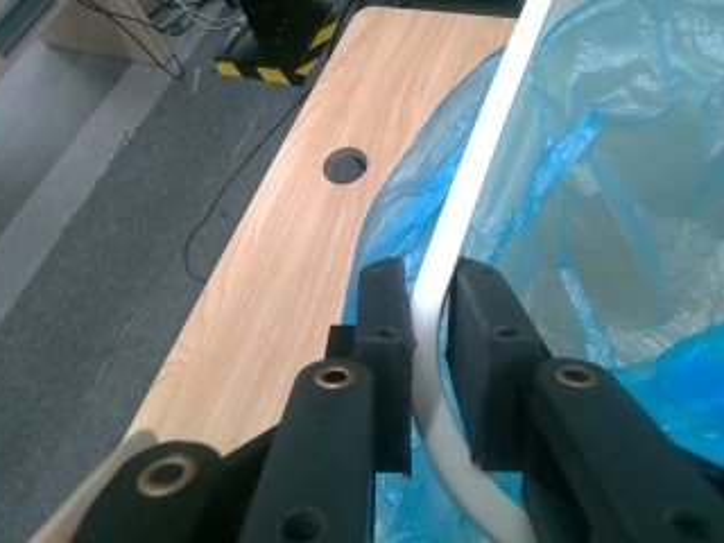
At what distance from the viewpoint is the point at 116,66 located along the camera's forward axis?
62.39 inches

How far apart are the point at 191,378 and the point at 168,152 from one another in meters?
1.093

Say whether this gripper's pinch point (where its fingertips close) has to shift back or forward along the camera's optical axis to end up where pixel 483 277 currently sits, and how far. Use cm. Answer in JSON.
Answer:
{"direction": "back", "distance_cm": 1.9}

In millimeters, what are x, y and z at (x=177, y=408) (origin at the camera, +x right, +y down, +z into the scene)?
(-167, 124, 449)

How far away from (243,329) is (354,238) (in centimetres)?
13.8

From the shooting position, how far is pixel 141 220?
1.304 metres

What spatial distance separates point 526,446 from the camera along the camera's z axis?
77 mm

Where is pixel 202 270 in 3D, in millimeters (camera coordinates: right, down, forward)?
(-387, -3, 1208)

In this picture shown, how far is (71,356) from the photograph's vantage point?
1.173 meters

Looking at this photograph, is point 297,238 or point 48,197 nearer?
point 297,238

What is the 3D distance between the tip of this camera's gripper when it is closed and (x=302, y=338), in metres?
0.352

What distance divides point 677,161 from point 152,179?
4.566 ft

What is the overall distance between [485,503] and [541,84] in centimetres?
11.1

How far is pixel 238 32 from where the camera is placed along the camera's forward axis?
1.497 meters

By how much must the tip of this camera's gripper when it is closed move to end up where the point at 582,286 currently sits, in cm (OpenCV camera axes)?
(6.5, -0.2, 5.9)

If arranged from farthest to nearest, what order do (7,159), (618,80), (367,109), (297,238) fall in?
(7,159)
(367,109)
(297,238)
(618,80)

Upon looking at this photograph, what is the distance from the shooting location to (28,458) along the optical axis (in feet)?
3.562

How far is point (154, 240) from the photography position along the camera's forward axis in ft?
4.163

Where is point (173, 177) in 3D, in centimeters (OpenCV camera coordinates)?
(-51.1, -25.5, 134.5)

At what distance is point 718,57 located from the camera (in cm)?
13.9

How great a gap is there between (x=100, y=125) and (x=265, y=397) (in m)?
1.373

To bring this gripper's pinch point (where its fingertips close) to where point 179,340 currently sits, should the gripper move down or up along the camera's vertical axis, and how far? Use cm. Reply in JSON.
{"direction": "down", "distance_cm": 5.9}

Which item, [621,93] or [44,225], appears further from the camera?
[44,225]

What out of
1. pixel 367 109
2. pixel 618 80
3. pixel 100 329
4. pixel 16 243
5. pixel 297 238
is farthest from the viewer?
pixel 16 243

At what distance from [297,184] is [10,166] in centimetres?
138.4

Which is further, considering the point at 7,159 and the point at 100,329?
the point at 7,159

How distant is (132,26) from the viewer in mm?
1385
